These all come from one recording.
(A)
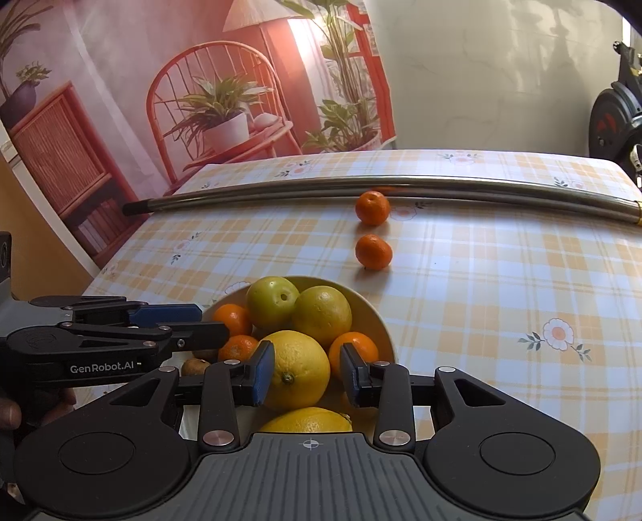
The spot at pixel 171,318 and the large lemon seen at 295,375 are 11.2 centimetres apart.
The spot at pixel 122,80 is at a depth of 51.3 centimetres.
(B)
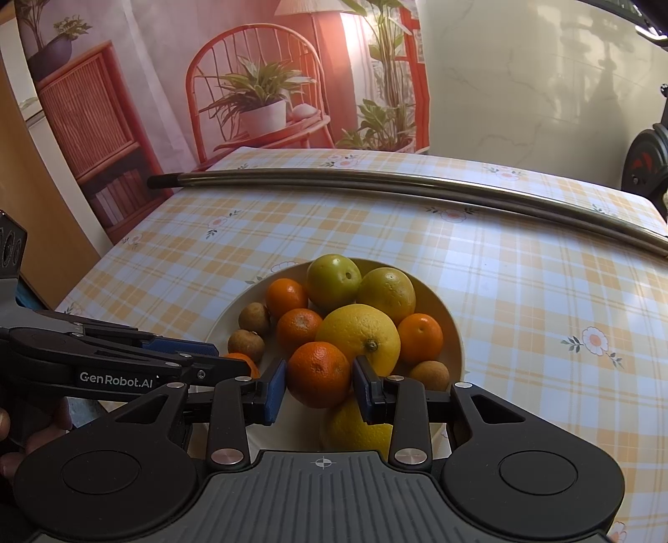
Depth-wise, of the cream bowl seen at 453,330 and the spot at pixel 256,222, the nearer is the cream bowl seen at 453,330.
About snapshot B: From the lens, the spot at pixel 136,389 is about 12.4 centimetres away.
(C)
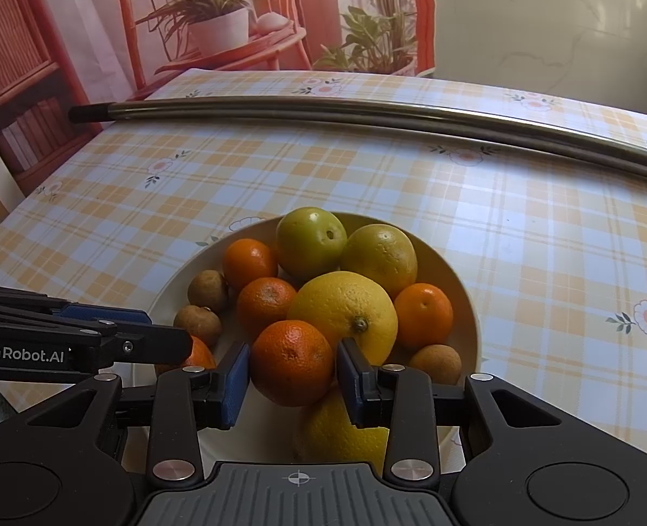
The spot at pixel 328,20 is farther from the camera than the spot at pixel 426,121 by 51.6 centimetres.
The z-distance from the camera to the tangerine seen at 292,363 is 13.4 centimetres.
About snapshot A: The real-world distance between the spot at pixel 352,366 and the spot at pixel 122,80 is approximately 82.5 centimetres.
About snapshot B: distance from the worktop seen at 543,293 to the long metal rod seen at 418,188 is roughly 20.2 centimetres
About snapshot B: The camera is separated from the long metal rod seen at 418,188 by 36.6 centimetres.
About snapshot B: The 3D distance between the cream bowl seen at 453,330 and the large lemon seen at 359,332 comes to 7.8 centimetres.
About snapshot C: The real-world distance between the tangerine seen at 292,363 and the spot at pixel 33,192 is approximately 50.3 centimetres.
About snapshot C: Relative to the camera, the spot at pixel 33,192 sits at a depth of 43.9 centimetres.
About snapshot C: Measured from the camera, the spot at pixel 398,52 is 106.3 centimetres away.
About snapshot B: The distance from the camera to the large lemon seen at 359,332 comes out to 17.7 centimetres.
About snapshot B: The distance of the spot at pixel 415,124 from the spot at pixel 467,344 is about 112.2 centimetres.
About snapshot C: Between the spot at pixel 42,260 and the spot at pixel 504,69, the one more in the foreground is the spot at pixel 42,260.
